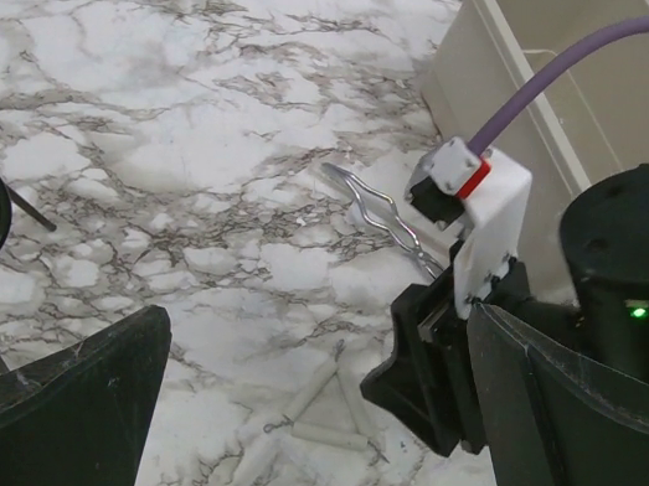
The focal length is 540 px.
<question>Depth to the spot at pixel [0, 459], please. [inches]</question>
<answer>3.0</answer>
<question>Distance of the spot at pixel [563, 314] from camera < 4.1 inches? (Y/N)</question>
<answer>N</answer>
<question>Does the spot at pixel [420, 270] fall at a range of less than 10 inches from the camera? (Y/N)</question>
<answer>N</answer>
<question>What's the z-distance of the spot at pixel [298, 109] from the camera in inches?</question>
<answer>19.8</answer>
<question>Can you tell how far the spot at pixel [81, 336] is from the camera in inches?</question>
<answer>14.5</answer>
